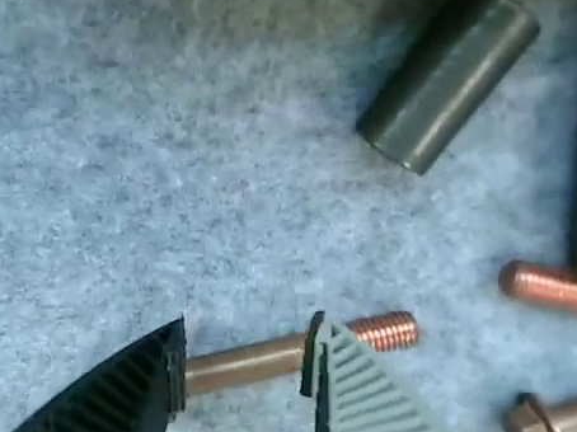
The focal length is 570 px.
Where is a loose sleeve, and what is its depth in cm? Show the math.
Position in the image: (449, 75)
Edge pixels: (410, 47), (481, 103)
Size in pixels = √((481 - 410)² + (103 - 47)²) = 90 px
Actual size ≈ 1.7 cm
Distance from the camera = focal length · actual size / size in pixels = 570 · 1.7 / 90 = 10.8 cm
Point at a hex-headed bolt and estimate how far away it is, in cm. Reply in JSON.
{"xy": [557, 422], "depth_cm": 14.7}
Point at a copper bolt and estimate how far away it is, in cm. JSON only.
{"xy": [245, 361], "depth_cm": 14.5}
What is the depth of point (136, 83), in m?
0.117
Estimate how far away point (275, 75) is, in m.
0.116
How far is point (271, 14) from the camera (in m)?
0.110
